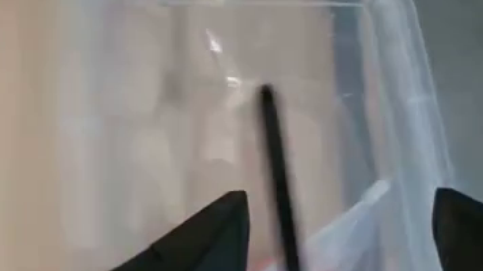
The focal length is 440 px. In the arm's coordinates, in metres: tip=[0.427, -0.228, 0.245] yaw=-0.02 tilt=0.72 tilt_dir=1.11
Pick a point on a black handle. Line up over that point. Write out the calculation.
Black handle: at (277, 191)
Spot straight below the gripper: (197, 248)
Gap right in the picture ≈ 0.061 m
Gap up in the picture ≈ 0.046 m
Picture right, in the arm's axes = (cos(yaw), sin(yaw)) = (cos(-0.02), sin(-0.02)) = (1.000, -0.020)
Picture up, in the arm's axes = (-sin(yaw), cos(yaw)) = (0.020, 1.000)
Move = gap right × picture right + gap up × picture up = 0.061 × (1.000, -0.020) + 0.046 × (0.020, 1.000) = (0.062, 0.045) m
New position = tip + move = (0.427, -0.228) + (0.062, 0.045) = (0.489, -0.183) m
Distance to move = √(0.062² + 0.045²) = 0.077 m
Lined up to begin with (within 0.02 m)? 0.077 ≥ 0.02, so no
